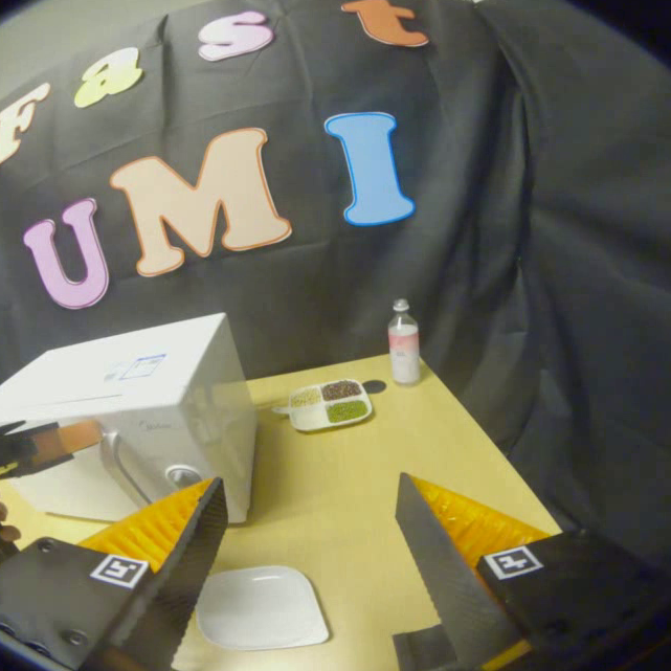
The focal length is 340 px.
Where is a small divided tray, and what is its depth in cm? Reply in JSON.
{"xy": [328, 403], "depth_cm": 64.5}
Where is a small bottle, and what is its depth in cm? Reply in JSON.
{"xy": [403, 342], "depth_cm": 62.1}
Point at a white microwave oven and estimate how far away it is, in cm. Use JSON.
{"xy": [137, 420], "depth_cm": 30.3}
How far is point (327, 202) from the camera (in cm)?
64.9
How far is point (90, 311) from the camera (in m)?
0.74
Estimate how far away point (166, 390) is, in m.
0.32
